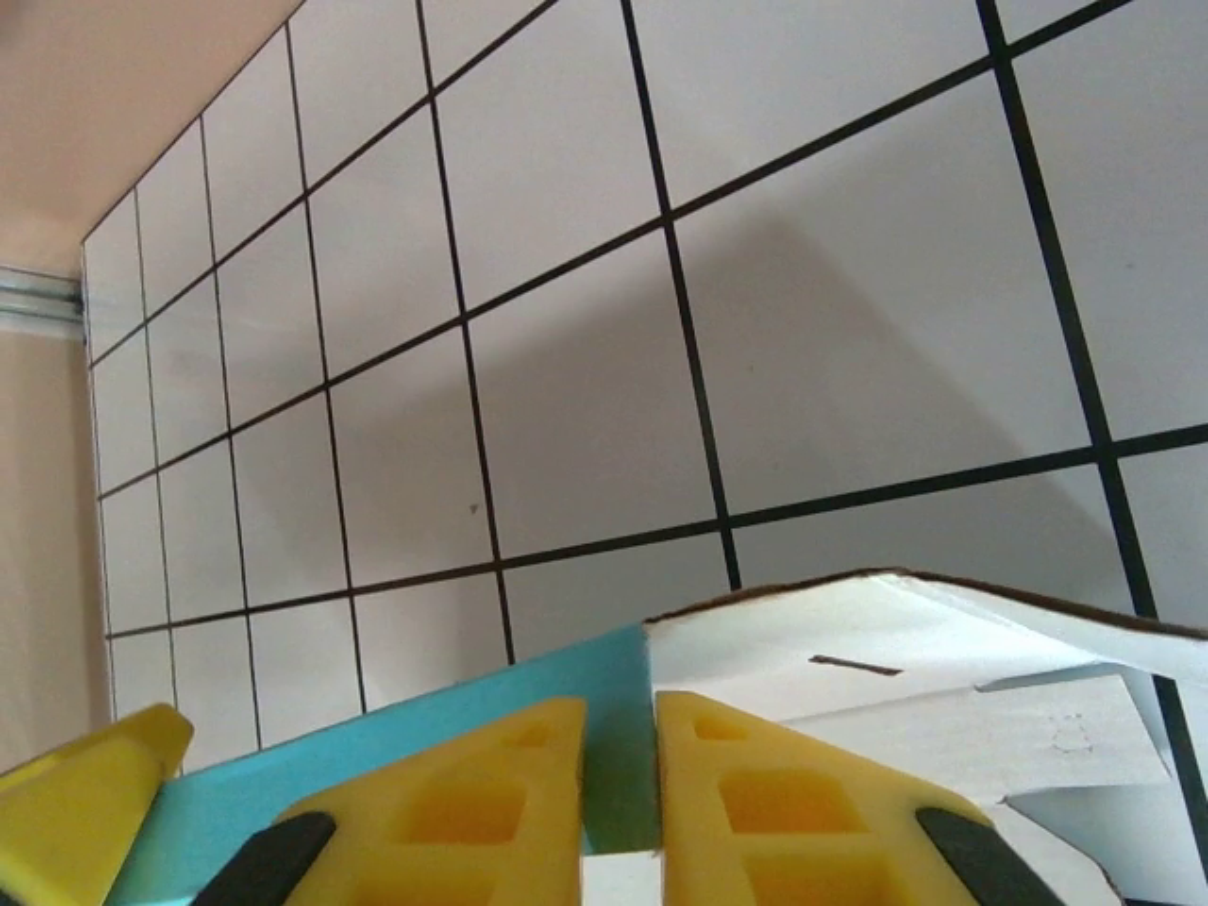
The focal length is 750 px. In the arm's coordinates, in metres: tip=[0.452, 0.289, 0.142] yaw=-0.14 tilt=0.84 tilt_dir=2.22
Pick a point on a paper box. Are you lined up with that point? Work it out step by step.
Paper box: at (1001, 693)
Where the gripper would land, going straight down: (922, 622)
Offset right in the picture ≈ 0.017 m
Offset up in the picture ≈ -0.016 m
Picture right, in the arm's axes = (cos(yaw), sin(yaw)) = (cos(-0.14), sin(-0.14)) = (0.990, -0.140)
Picture up, in the arm's axes = (-sin(yaw), cos(yaw)) = (0.140, 0.990)
Move = offset right × picture right + offset up × picture up = 0.017 × (0.990, -0.140) + (-0.016) × (0.140, 0.990) = (0.015, -0.018) m
Target = tip + move = (0.452, 0.289) + (0.015, -0.018) = (0.467, 0.271) m
Length of the move = √(0.015² + (-0.018)²) = 0.023 m
Lined up (within 0.02 m)? 0.023 ≥ 0.02, so no
